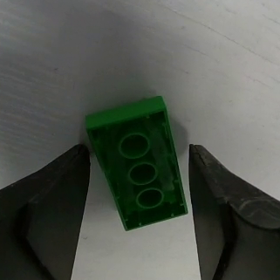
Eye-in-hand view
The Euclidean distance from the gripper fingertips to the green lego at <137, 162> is 0.5 cm.
